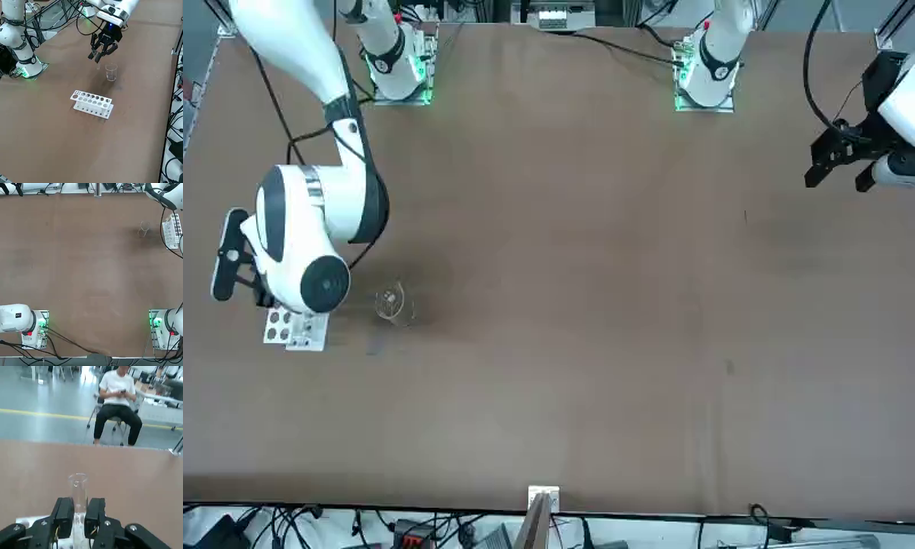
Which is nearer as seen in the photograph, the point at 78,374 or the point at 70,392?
the point at 70,392

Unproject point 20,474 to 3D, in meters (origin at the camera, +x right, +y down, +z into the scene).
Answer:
(-0.269, 0.066, 0.555)

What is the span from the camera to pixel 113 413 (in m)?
1.955

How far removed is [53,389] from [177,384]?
112.02 inches

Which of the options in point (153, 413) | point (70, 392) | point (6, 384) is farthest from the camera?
point (70, 392)

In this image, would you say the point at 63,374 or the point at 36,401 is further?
the point at 63,374

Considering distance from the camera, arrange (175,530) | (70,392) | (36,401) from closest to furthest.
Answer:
(175,530) < (36,401) < (70,392)

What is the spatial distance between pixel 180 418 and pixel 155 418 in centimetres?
47.8

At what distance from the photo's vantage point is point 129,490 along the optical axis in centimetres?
61.5

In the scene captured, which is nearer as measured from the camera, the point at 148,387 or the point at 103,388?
the point at 103,388

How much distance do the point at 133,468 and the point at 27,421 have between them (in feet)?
7.134

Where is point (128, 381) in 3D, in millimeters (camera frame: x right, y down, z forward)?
(521, -1051, 2049)

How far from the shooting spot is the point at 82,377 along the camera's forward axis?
18.341 ft

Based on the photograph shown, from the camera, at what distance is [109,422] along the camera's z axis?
9.783 ft

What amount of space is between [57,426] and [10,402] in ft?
3.766

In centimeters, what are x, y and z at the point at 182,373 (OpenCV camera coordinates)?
(259.9, -238.3, 420.8)

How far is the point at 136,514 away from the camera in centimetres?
53.1

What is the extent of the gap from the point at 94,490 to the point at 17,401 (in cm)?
299.8

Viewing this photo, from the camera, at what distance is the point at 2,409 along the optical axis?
2505 mm

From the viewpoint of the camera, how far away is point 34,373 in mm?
4056

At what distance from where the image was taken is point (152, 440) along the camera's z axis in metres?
2.767

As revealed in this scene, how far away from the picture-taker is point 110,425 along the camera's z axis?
284.6cm

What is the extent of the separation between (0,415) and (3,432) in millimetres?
514
